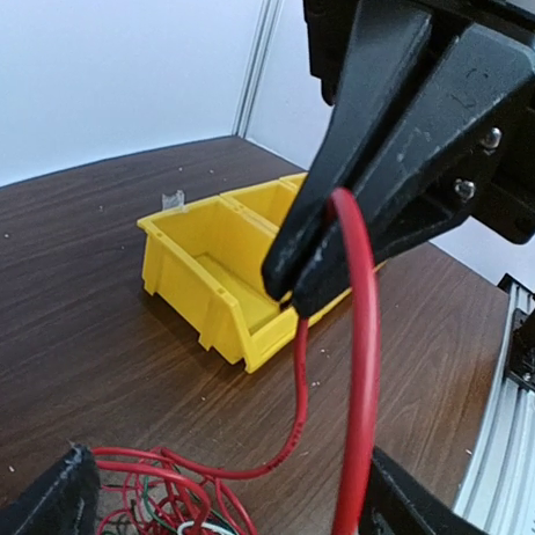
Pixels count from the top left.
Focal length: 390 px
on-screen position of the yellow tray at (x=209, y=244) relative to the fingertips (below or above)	above
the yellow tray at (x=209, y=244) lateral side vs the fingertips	left
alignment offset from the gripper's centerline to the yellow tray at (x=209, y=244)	2 centimeters left / 8 centimeters down
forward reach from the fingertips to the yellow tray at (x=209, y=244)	39 centimeters
